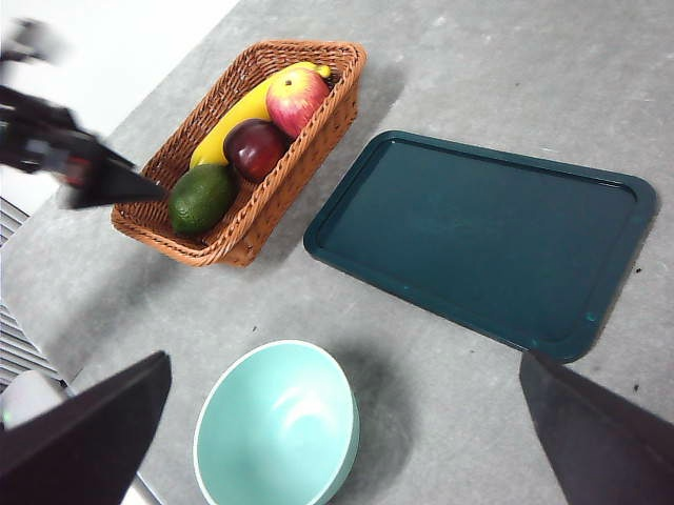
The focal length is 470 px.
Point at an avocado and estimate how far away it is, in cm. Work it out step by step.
Location: (201, 198)
Edge pixels: (202, 165), (202, 231)
Size in pixels = 231 − 165 = 66 px
True size ≈ 7.1 cm
Depth = focal length × true size ÷ size in pixels = 470 × 7.1 ÷ 66 = 50.6 cm
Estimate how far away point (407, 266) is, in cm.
40.7
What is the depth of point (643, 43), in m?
0.441
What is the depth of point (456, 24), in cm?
56.5
